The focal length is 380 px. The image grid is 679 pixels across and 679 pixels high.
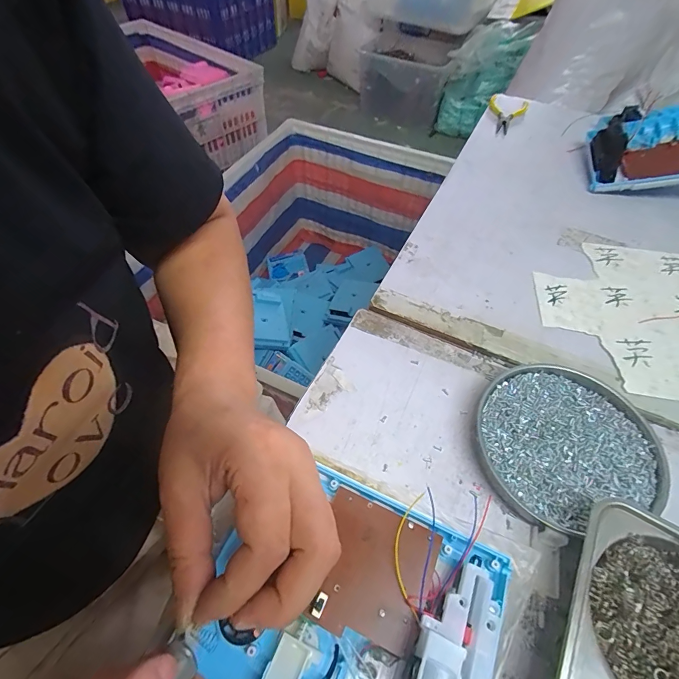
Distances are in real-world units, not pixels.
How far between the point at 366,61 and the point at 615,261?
2063 millimetres

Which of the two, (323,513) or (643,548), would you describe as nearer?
(323,513)

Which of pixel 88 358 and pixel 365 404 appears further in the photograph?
pixel 365 404

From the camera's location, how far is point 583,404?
0.328m

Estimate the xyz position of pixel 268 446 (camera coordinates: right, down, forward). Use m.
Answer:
(-0.032, 0.049, 0.176)

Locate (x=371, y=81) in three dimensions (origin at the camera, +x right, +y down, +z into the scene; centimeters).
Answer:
(16.6, -135.5, 200.7)

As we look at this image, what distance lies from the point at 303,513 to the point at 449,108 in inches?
86.72

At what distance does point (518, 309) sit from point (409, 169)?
33.10 inches

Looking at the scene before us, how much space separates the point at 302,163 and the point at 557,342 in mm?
1098

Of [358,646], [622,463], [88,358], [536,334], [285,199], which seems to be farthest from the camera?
[285,199]

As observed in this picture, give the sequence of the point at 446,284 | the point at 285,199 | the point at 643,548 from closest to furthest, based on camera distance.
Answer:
1. the point at 643,548
2. the point at 446,284
3. the point at 285,199

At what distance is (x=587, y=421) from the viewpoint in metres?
0.319

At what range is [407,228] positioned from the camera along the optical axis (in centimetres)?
125.6

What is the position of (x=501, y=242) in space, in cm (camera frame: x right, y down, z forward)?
(19.9, -12.0, 47.1)

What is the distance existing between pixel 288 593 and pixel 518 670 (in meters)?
0.181

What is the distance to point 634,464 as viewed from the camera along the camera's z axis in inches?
11.60

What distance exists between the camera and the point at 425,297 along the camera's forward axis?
15.83 inches

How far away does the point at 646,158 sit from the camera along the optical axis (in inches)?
21.08

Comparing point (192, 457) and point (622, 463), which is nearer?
point (192, 457)

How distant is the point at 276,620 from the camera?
0.156m

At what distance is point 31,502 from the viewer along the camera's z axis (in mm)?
203

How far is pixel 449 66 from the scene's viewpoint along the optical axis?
185.3cm

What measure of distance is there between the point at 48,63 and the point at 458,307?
1.149ft
